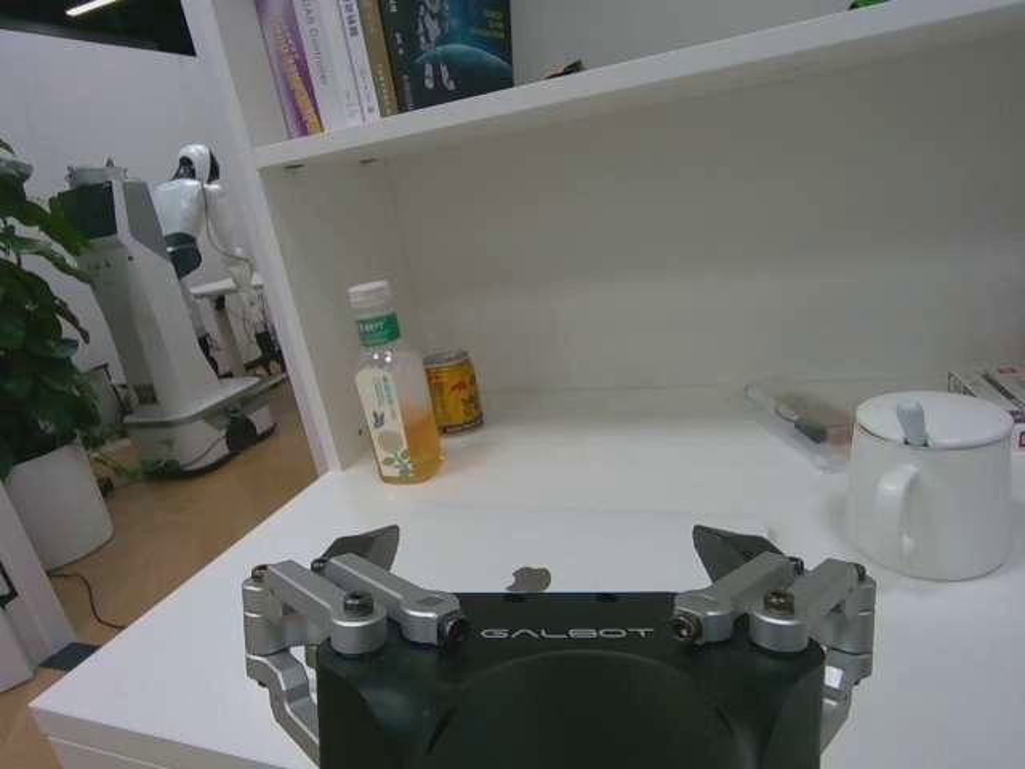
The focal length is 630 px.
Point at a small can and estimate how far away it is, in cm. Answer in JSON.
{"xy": [452, 393], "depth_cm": 72.6}
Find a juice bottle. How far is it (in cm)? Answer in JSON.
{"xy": [393, 409], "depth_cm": 61.5}
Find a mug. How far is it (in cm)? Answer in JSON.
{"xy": [929, 483], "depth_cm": 36.8}
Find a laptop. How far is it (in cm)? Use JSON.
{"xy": [529, 579], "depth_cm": 43.8}
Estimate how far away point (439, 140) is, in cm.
64.2
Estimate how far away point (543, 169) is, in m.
0.74
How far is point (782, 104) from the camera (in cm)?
63.4
